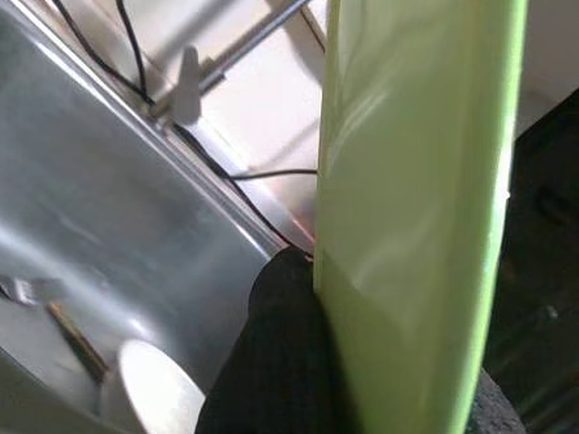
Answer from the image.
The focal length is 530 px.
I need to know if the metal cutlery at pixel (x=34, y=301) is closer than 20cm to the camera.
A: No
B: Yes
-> A
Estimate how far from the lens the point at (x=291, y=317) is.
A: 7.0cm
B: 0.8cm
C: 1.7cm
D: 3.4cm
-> A
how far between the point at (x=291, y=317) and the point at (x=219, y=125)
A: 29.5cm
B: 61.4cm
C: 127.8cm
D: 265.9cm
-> B
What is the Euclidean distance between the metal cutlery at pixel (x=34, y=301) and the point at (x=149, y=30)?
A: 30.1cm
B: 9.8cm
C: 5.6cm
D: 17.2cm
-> A
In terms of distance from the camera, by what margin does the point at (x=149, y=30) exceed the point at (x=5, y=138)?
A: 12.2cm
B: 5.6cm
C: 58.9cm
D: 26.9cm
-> A
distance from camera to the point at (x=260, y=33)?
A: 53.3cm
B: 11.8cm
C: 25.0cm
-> A
